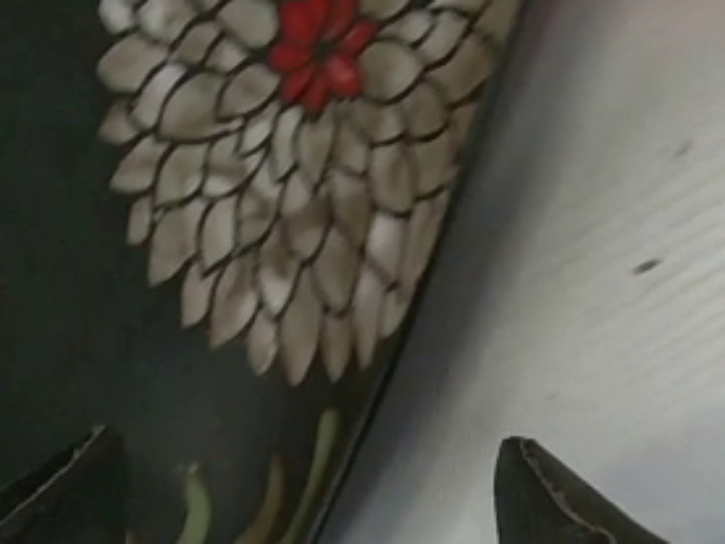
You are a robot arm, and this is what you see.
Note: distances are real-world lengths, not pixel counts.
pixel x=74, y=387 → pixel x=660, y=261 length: 0.15 m
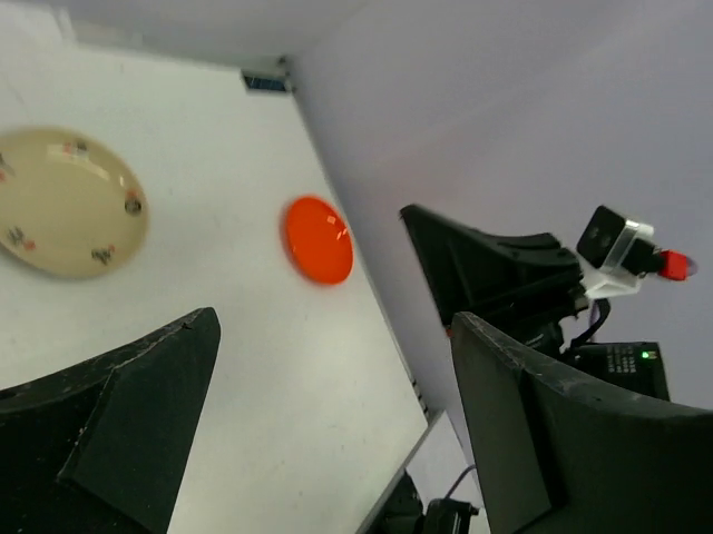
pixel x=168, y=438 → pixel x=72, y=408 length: 0.04 m
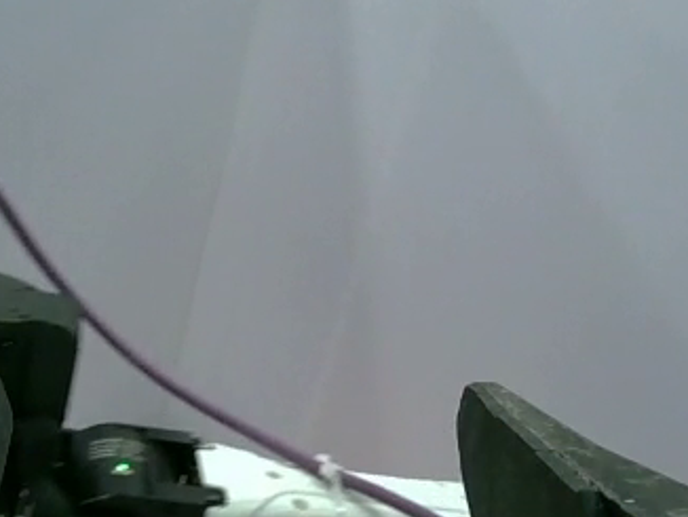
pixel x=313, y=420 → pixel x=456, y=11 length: 0.52 m
